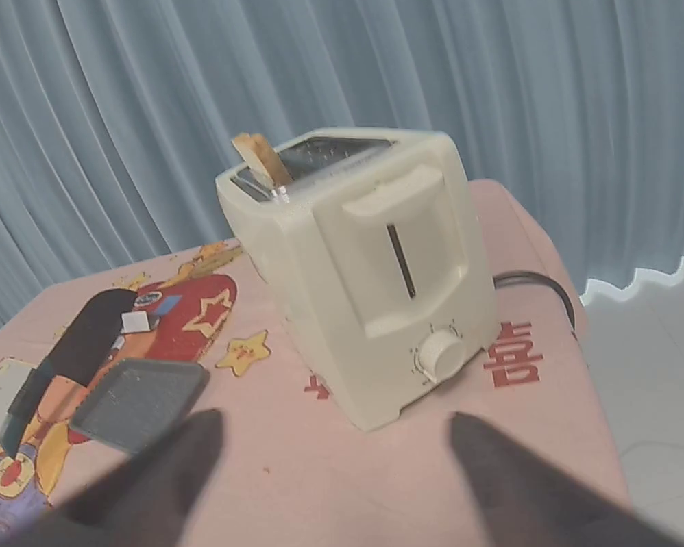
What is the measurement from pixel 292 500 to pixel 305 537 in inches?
1.11

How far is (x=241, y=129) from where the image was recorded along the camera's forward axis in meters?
1.00

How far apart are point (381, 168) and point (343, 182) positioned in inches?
0.85

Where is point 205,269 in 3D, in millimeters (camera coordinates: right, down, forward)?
(-226, -4, 568)

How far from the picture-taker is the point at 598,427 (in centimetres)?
17.8

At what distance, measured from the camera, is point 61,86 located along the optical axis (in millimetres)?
984

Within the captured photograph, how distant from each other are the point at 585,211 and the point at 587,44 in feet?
1.70

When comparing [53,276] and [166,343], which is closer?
[166,343]

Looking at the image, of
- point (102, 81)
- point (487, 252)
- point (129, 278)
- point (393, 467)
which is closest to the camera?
point (393, 467)

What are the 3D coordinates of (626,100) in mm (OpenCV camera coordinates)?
(804, -465, 761)

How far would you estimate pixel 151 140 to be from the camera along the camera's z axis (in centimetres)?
109.7

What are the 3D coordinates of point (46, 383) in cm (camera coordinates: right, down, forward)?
(-34.7, 13.8, 34.1)

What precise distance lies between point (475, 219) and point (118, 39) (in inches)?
50.40

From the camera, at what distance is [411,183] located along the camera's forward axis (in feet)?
0.54

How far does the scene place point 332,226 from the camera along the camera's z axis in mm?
169

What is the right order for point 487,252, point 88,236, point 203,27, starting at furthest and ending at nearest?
point 88,236
point 203,27
point 487,252

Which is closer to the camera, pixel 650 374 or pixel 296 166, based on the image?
pixel 296 166

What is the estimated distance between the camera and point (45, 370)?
13.58 inches

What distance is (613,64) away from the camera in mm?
719

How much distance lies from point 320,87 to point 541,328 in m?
0.87

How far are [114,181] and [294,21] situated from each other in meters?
0.90

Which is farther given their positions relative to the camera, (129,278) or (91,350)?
(129,278)

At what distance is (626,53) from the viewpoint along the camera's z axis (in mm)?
675
